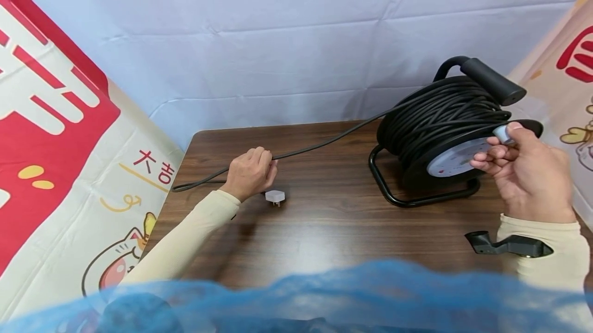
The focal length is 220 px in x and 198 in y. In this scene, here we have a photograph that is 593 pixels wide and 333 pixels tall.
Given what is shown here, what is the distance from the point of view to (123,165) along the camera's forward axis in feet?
1.85

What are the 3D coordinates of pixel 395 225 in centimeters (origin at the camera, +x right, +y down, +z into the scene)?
(24.4, 15.4, 51.8)

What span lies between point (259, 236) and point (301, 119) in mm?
441

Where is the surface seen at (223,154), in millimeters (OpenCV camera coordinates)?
(-235, -47, 769)

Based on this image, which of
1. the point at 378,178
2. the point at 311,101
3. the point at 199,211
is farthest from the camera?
the point at 311,101

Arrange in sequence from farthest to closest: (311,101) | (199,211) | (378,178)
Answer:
(311,101), (378,178), (199,211)

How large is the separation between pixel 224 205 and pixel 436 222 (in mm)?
477

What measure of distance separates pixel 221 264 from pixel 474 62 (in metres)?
0.66

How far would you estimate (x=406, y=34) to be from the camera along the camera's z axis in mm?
457

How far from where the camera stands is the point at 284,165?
2.211 ft

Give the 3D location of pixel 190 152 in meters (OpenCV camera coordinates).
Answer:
(-0.357, -0.054, 0.787)

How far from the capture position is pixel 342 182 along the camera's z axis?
2.021 ft

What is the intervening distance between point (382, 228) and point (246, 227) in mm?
335

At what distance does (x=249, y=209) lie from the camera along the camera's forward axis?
1.988 feet

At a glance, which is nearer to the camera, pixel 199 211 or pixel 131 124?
pixel 199 211

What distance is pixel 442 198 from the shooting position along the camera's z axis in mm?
545

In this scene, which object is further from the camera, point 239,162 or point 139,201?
point 139,201

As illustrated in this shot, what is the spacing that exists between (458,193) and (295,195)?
0.41 meters

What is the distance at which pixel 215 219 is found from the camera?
0.42m

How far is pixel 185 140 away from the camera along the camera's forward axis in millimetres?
829

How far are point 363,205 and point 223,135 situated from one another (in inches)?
21.70

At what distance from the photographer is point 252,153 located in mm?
466

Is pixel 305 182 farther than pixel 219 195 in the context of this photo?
Yes
